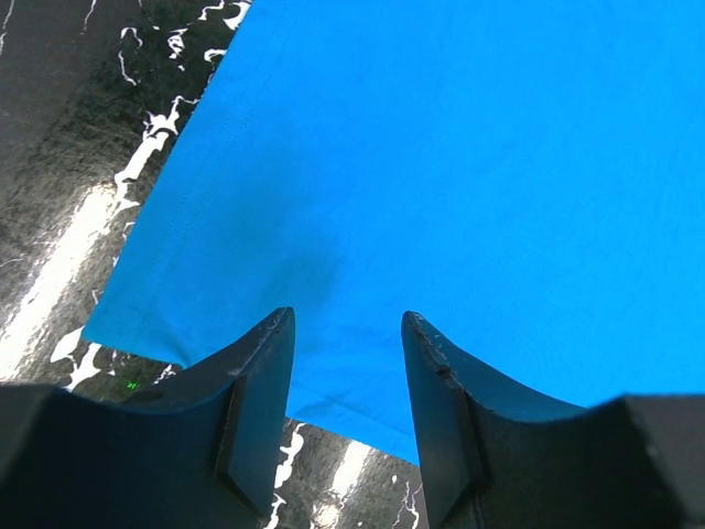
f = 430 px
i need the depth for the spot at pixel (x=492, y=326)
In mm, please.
253 millimetres

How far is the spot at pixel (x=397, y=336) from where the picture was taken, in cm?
23.0 centimetres

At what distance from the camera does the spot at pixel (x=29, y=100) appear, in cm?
16.5 centimetres

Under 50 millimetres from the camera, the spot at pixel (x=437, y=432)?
No

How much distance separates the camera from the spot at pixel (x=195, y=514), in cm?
6.8 centimetres

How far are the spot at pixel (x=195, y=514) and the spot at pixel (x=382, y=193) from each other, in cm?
17.5 centimetres

